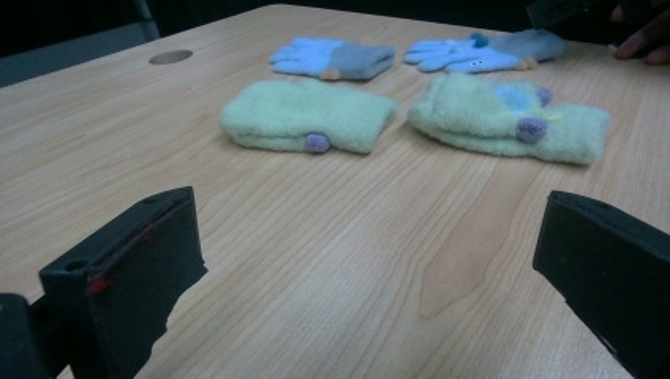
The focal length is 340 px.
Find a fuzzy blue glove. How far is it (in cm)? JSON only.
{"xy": [481, 52], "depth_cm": 32.0}
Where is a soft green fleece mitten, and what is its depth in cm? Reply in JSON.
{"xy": [487, 116], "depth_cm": 21.1}
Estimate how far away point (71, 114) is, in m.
0.301
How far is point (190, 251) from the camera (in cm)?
8.6
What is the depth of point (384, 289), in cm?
14.7
